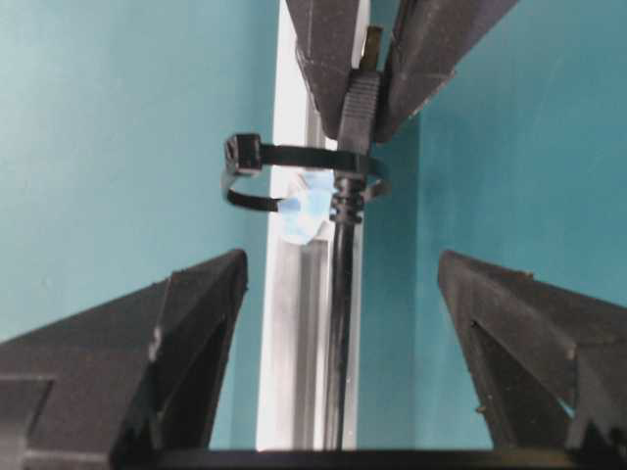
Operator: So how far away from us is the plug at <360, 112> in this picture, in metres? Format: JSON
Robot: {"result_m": 0.141}
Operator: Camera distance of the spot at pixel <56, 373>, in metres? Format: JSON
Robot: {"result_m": 0.072}
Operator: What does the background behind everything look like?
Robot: A plain, flat surface
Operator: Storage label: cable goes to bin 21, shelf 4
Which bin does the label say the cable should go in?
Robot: The label says the cable should go in bin 21.
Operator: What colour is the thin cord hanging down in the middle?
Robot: Black
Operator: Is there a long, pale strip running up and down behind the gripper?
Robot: Yes, a long, pale strip runs up and down behind it.
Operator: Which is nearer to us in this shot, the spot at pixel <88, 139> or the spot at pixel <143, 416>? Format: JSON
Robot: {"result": "spot at pixel <143, 416>"}
